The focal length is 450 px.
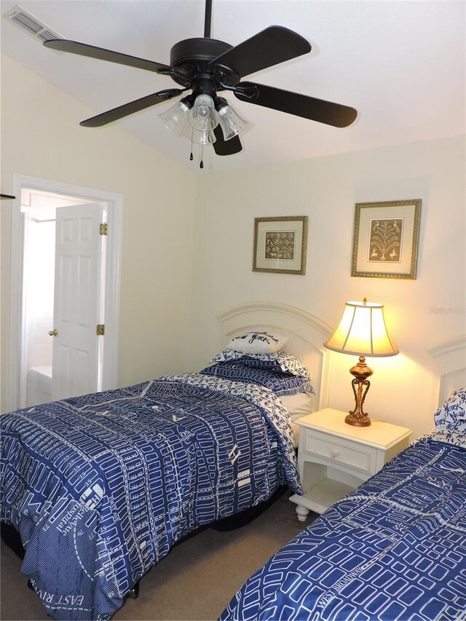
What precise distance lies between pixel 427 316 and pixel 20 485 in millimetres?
2391

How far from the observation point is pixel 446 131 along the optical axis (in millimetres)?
2607

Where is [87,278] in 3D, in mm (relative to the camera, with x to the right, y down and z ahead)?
(-1187, -262, 3691)

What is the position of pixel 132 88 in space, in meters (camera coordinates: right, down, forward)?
(-0.65, -1.42, 2.90)

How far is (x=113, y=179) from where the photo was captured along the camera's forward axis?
11.7ft

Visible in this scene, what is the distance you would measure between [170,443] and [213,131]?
1457mm

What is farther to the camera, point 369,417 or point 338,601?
point 369,417

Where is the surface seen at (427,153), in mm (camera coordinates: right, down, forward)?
(1174, -952, 2734)

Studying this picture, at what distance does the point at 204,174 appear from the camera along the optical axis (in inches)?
158

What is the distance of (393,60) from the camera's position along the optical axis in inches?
84.7

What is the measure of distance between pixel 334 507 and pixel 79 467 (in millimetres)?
1043

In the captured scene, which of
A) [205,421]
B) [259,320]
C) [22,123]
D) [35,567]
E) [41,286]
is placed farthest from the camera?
[41,286]

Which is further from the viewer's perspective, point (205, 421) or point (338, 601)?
point (205, 421)

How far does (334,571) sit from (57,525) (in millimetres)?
1134

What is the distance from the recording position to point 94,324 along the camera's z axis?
3.67 m

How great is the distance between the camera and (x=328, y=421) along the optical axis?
9.23 ft

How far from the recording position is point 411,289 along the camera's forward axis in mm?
2818

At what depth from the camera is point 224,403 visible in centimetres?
264

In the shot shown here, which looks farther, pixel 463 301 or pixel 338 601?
pixel 463 301

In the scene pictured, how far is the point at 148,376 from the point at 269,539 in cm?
187

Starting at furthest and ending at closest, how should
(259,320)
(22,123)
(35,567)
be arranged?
1. (259,320)
2. (22,123)
3. (35,567)

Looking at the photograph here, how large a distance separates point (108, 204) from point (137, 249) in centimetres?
42

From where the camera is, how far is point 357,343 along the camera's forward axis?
8.88 ft
